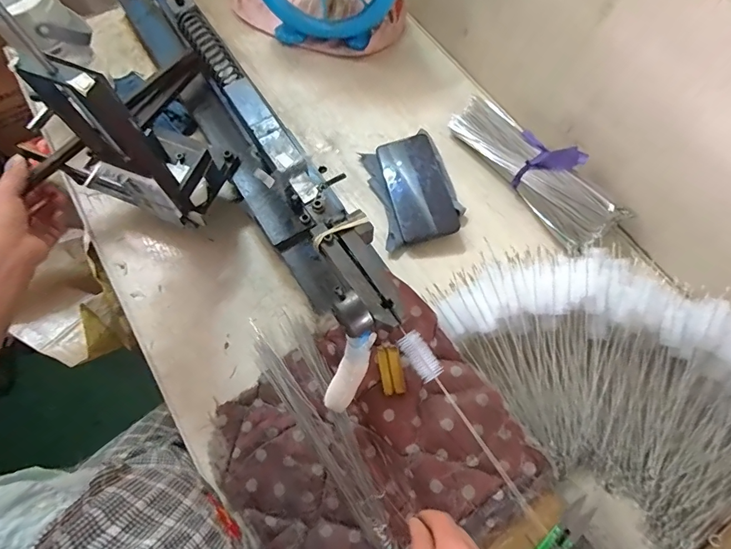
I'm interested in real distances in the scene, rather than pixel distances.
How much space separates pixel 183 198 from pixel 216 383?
0.214 meters

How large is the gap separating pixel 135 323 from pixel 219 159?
9.07 inches

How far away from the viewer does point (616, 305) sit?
447 mm

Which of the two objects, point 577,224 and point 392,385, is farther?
point 577,224

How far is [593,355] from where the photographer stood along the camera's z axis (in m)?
0.453

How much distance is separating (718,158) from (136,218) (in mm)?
690

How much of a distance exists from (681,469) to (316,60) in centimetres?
73.6

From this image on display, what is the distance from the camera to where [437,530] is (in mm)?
348

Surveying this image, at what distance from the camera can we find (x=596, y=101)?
0.503 m

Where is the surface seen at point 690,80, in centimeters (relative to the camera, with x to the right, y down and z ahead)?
(32.0, -19.1, 40.1)

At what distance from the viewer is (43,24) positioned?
508 millimetres

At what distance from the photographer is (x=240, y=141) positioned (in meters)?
0.544

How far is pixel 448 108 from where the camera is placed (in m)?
0.640

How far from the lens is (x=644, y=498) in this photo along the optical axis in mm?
435

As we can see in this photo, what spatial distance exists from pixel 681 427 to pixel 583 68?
42.9cm

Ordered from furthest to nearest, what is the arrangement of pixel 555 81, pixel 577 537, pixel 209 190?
1. pixel 555 81
2. pixel 209 190
3. pixel 577 537

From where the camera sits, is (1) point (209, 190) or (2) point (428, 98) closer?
(1) point (209, 190)

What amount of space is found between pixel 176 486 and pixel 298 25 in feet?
2.200

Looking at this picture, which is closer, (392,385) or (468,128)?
(392,385)

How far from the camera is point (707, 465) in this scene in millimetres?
423

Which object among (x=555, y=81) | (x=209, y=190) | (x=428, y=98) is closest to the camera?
(x=209, y=190)

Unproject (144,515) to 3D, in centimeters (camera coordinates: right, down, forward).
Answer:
(-14.2, 15.5, 26.1)

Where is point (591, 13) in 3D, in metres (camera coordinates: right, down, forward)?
(0.253, -0.293, 0.456)
